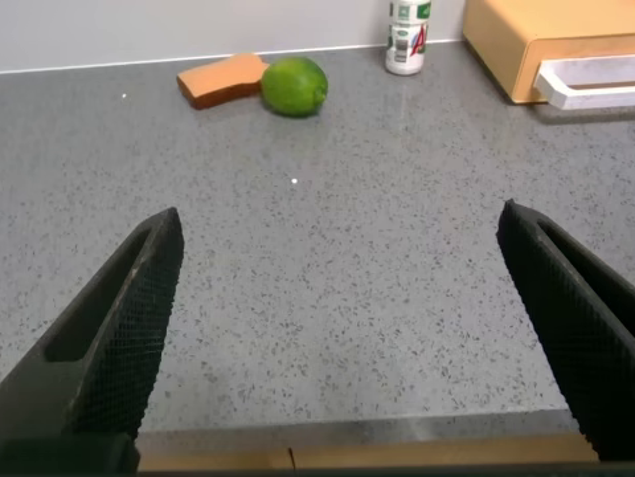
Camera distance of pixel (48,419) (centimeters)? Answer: Around 6.1cm.
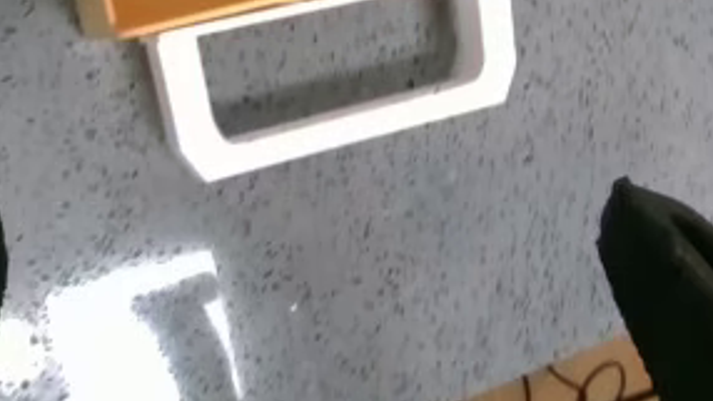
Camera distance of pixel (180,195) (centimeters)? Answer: Around 32.2cm.
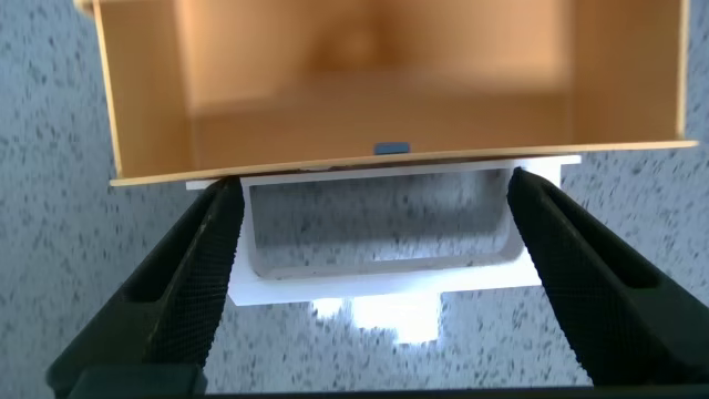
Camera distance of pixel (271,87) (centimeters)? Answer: Around 17.1cm.
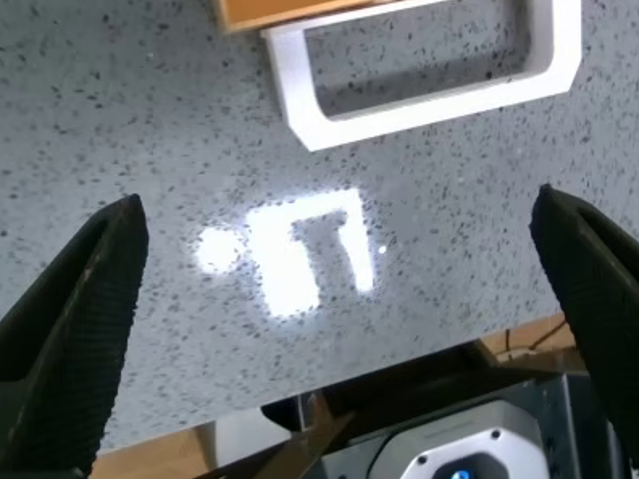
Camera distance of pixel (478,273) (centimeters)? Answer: Around 31.8cm.
